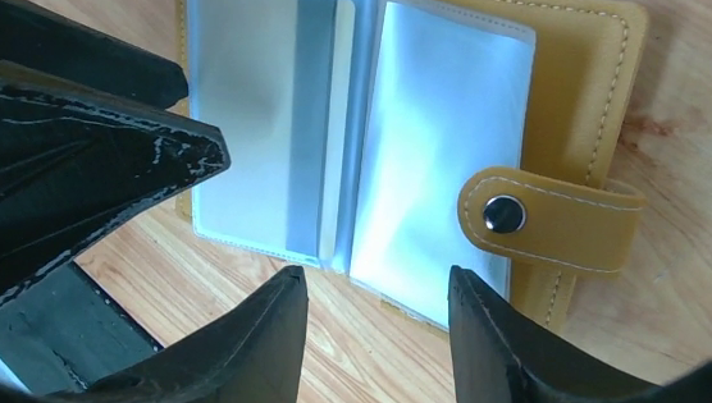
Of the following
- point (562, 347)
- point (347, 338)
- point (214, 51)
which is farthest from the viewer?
point (347, 338)

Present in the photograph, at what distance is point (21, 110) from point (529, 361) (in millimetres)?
116

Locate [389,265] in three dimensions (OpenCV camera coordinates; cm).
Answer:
(1.1, 2.0, 17.4)

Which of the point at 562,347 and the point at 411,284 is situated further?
the point at 411,284

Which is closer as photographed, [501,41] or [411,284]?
[501,41]

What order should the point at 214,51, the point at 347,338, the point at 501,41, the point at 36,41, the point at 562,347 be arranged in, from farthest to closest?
the point at 347,338 > the point at 214,51 > the point at 36,41 > the point at 501,41 > the point at 562,347

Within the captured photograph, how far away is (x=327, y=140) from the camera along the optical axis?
0.582 feet

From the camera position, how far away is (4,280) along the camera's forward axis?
13.3 cm

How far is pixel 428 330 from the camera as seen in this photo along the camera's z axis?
18.9 cm

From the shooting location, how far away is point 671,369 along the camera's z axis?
0.149 m

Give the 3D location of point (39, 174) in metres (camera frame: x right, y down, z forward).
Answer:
(-0.074, -0.006, 0.131)

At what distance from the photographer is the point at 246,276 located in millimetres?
230

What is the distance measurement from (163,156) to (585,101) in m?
0.109

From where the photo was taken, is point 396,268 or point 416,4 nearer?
point 416,4

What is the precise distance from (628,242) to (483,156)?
4.1 cm

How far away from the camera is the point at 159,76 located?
0.182m

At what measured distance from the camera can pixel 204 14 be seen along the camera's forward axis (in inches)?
7.07

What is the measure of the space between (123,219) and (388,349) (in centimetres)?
10.4

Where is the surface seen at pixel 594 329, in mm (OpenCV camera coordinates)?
(70, 38, 158)

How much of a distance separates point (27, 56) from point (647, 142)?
0.173 metres

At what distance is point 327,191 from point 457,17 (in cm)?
7.2

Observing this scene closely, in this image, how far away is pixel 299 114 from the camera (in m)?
0.179

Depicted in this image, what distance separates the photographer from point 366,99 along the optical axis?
16.8 centimetres
